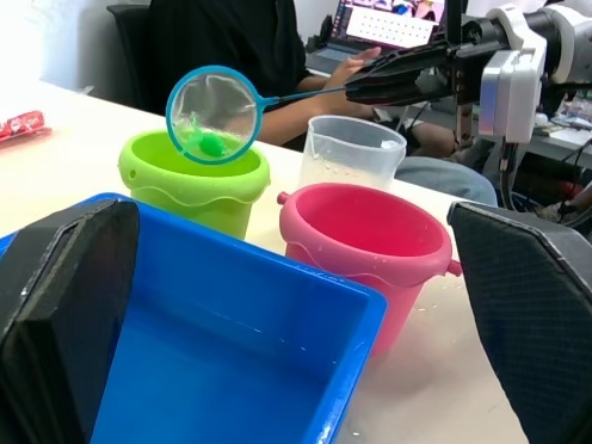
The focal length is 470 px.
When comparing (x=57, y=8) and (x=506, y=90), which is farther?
(x=57, y=8)

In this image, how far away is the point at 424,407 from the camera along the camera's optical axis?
291 mm

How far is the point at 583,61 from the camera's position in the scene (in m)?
0.331

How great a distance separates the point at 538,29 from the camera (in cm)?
32.7

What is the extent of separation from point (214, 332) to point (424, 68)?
0.762 feet

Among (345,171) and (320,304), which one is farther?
(345,171)

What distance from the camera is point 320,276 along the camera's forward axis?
0.257m

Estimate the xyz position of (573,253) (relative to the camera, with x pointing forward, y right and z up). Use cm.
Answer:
(7.0, 4.0, -0.5)

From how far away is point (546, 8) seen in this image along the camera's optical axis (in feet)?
1.123

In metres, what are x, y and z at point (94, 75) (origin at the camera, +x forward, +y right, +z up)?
(0.913, -0.400, 0.290)

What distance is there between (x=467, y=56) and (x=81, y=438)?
31.1cm

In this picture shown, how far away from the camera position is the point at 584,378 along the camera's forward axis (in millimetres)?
62

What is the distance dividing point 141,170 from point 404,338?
22.3 centimetres

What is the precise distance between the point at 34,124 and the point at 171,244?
382 millimetres

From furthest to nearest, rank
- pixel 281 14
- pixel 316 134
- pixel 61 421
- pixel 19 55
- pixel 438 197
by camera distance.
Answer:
pixel 281 14
pixel 19 55
pixel 438 197
pixel 316 134
pixel 61 421

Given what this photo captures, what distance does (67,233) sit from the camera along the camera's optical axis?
6.9 centimetres

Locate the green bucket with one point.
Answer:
(197, 177)

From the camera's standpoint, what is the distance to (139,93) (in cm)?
85.3
